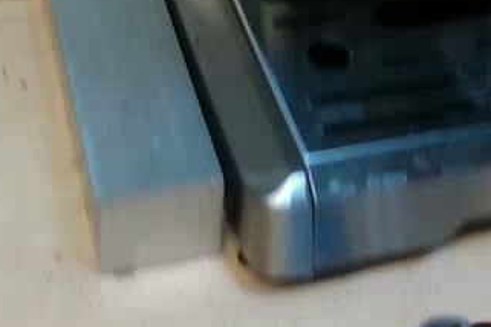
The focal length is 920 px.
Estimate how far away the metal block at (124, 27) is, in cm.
40.0
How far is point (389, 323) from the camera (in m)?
0.37
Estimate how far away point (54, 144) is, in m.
0.42
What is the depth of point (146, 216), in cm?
35.5
